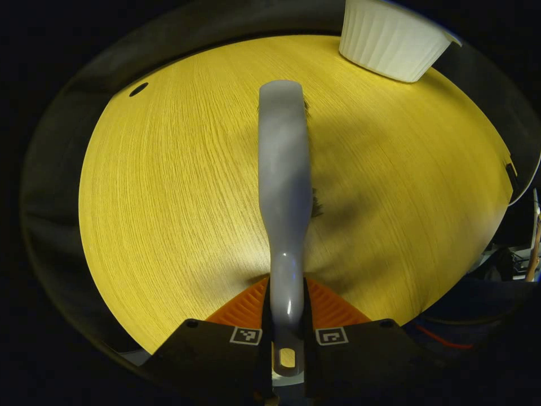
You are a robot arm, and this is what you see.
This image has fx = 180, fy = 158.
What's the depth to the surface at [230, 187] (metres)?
Approximately 0.147 m.
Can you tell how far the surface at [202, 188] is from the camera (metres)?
Approximately 0.149 m.
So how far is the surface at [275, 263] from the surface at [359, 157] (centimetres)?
Approximately 12.3 cm.
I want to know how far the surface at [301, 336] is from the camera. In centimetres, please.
Approximately 7.9 cm.
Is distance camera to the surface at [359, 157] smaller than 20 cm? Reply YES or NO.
YES.
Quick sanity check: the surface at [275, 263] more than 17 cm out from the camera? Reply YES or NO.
NO.
